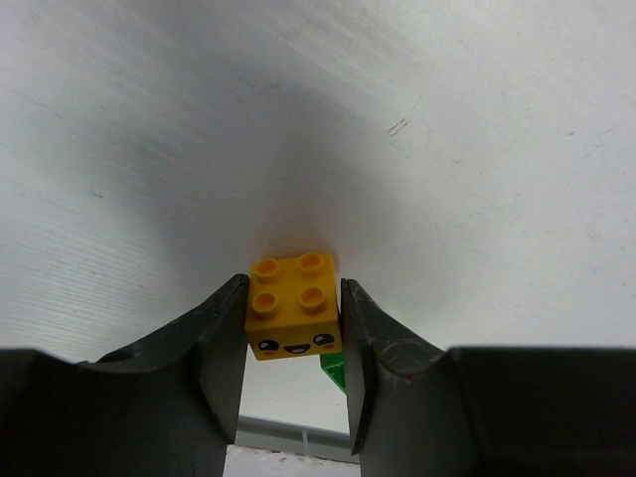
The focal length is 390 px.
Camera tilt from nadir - 43 deg
